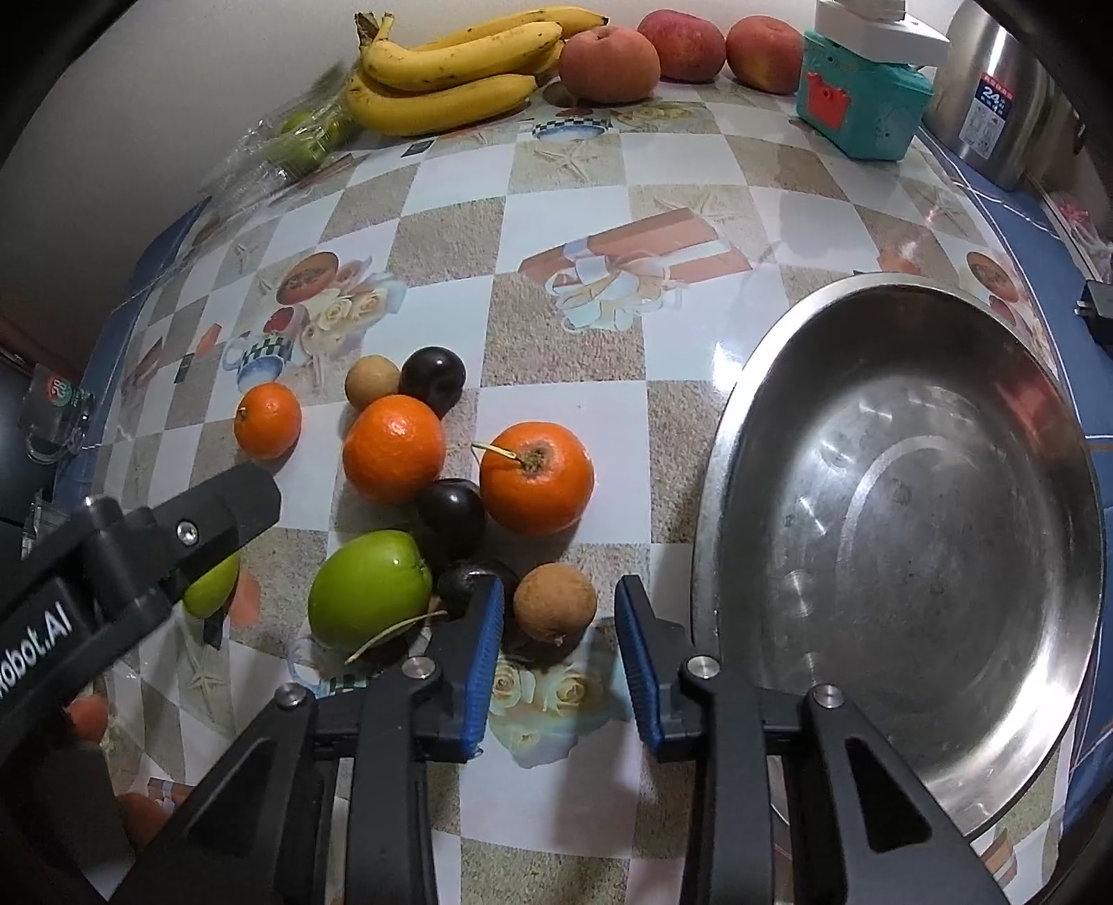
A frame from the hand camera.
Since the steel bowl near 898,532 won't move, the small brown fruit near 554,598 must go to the right in the image to meet it.
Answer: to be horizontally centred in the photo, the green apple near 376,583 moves right.
